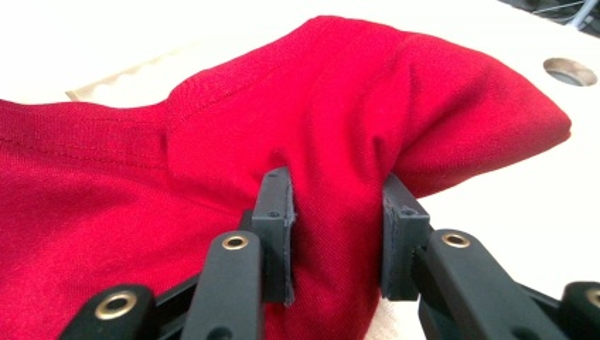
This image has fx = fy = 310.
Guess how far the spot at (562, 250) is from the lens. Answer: 20.0 cm
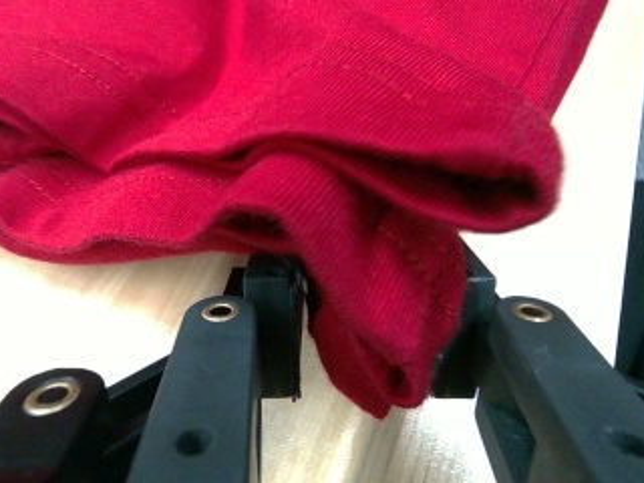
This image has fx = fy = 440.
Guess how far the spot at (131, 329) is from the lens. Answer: 12.4 cm
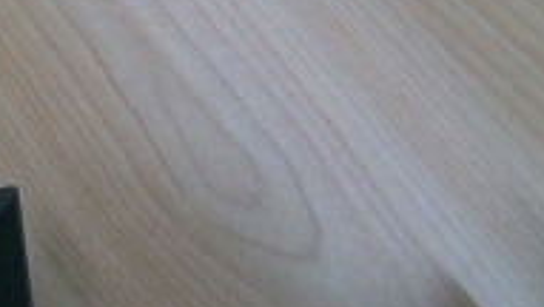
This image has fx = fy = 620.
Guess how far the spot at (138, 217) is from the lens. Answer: 10.7 cm
